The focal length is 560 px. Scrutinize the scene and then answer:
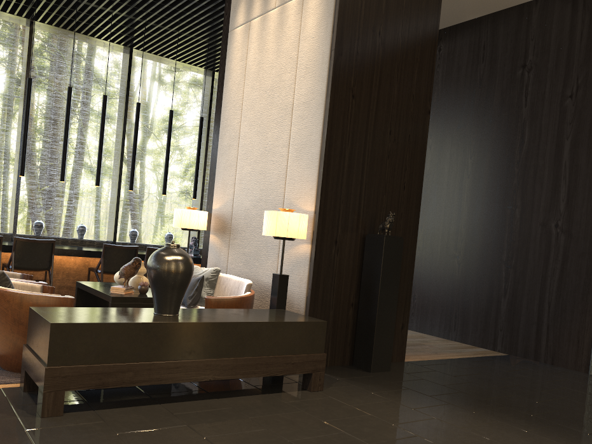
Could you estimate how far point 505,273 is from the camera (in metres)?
6.73

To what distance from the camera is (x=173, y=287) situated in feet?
11.8

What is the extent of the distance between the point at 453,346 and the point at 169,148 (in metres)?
4.87

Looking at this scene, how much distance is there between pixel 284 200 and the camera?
5319 mm

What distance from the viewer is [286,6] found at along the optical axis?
18.4ft

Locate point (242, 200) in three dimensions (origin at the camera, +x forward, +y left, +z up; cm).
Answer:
(594, 56, 23)

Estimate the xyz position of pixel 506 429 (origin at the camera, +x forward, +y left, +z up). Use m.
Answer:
(3.61, -1.37, -1.34)

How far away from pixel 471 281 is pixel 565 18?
3.18 meters

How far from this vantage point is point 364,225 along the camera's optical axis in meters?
5.15

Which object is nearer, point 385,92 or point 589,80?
point 385,92

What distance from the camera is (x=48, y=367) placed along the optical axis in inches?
117

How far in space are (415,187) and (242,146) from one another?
1.86 meters

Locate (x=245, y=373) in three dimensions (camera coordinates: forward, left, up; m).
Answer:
(3.70, 0.34, -1.01)

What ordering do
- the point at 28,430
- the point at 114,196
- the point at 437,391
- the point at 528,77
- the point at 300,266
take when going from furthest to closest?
the point at 114,196
the point at 528,77
the point at 300,266
the point at 437,391
the point at 28,430

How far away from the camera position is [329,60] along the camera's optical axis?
4.98 metres

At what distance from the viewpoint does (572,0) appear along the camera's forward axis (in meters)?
6.47

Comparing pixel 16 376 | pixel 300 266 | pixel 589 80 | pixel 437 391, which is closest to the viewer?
pixel 16 376

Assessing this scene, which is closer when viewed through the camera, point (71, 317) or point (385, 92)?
point (71, 317)

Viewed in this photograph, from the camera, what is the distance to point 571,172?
6.24 meters

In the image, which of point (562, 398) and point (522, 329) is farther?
point (522, 329)

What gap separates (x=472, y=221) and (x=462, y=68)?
2.04 metres

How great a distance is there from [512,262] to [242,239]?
323 cm

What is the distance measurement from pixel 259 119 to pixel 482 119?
309cm
